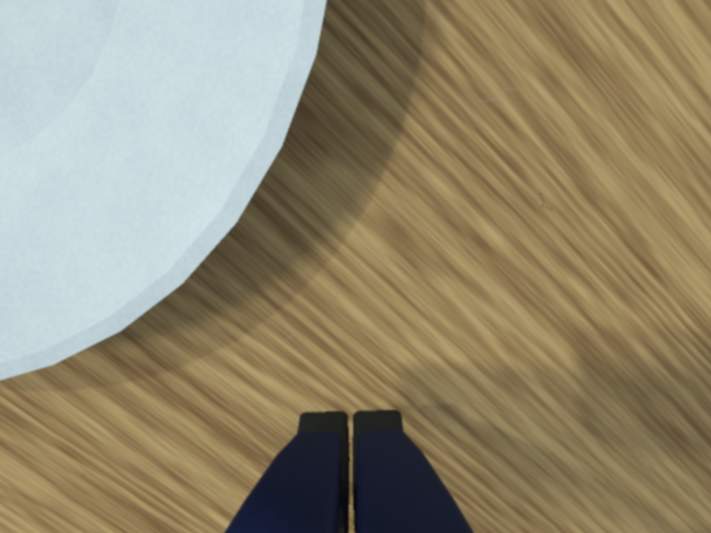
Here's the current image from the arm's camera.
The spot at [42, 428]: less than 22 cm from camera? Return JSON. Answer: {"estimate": true}
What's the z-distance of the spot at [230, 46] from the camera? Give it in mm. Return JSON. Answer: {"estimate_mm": 86}
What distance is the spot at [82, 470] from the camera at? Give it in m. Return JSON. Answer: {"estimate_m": 0.132}
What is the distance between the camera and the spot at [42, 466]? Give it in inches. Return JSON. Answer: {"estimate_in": 5.2}
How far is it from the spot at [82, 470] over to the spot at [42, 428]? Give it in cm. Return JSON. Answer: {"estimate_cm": 1.4}
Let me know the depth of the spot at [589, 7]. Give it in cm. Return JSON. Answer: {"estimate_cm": 10.0}
